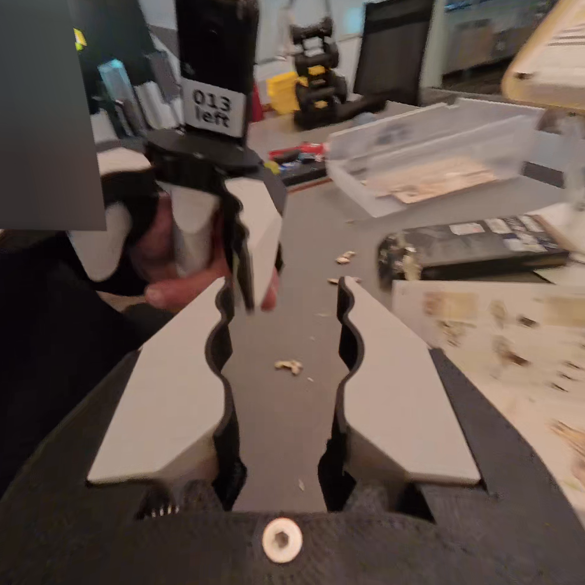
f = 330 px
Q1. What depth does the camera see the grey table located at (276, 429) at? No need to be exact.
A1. 288 mm

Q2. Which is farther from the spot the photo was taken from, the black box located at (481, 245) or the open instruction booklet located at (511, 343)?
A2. the black box

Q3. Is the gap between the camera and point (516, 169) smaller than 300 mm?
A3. nope

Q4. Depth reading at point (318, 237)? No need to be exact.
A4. 568 mm

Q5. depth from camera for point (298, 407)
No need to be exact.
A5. 302 mm

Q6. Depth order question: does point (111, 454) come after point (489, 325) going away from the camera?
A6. nope

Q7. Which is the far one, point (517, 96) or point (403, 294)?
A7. point (517, 96)

